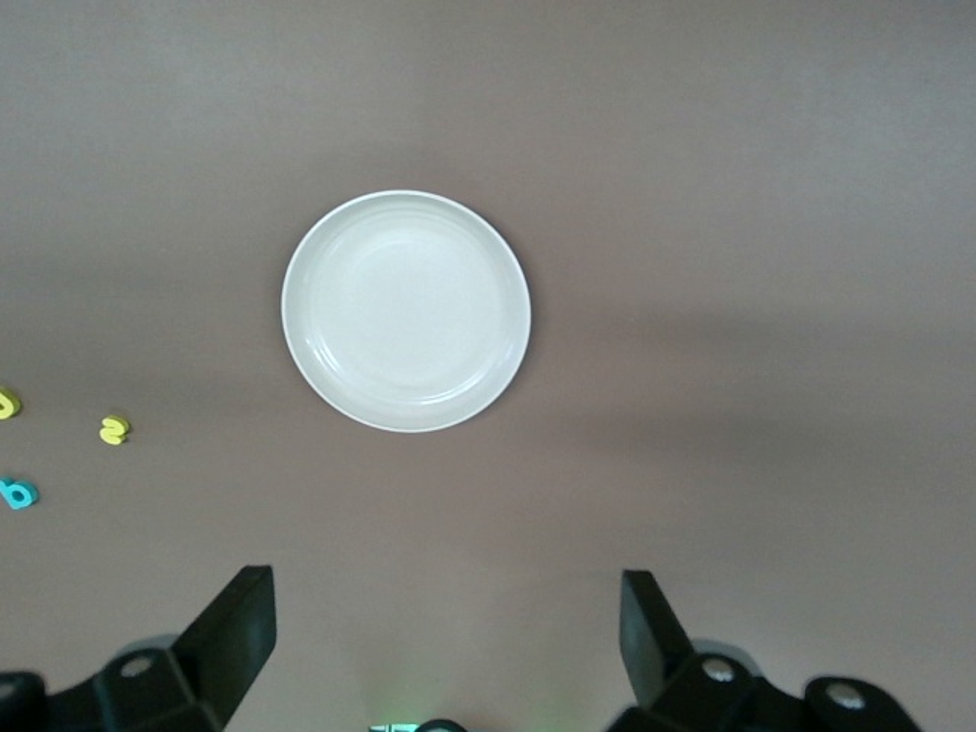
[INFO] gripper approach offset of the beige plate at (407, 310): 13.4 in
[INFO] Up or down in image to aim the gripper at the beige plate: up
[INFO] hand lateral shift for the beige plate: left by 2.2 in
